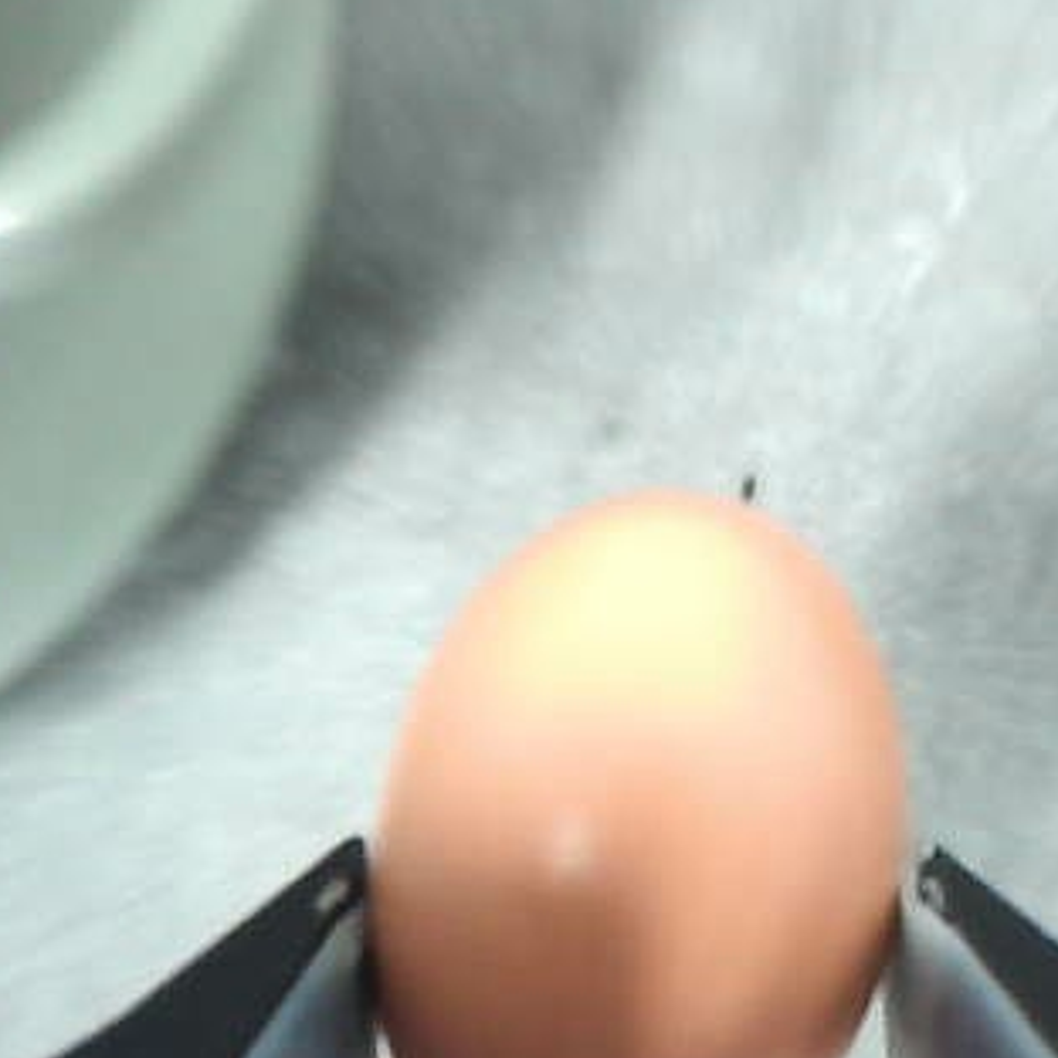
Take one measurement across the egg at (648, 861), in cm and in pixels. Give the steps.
True span ≈ 3.9 cm
Opposite edges: (374, 861), (900, 861)
Span in the image = 900 − 374 = 526 px
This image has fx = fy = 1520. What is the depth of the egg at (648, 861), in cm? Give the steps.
Depth = focal length × true span / span in the image = 1520 × 3.9 / 526 = 11.3 cm
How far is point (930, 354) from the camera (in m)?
0.25
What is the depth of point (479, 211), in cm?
25.7
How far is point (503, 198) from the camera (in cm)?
25.7
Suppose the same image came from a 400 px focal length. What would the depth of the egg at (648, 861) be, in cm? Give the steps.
Depth = focal length × true span / span in the image = 400 × 3.9 / 526 = 3.0 cm
